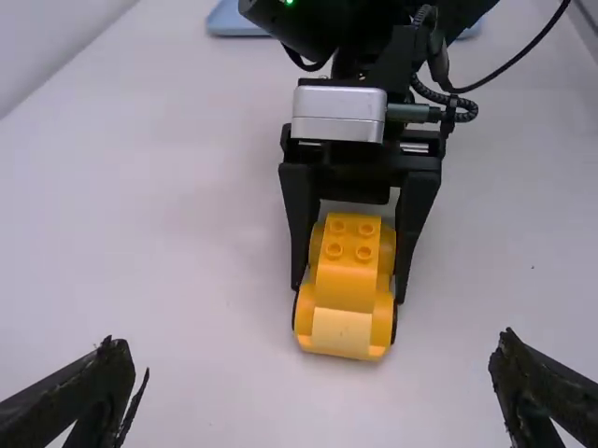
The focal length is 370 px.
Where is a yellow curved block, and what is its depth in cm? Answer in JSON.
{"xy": [346, 305], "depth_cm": 20.4}
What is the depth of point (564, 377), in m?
0.070
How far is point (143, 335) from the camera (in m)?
0.240
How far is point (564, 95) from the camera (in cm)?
37.2
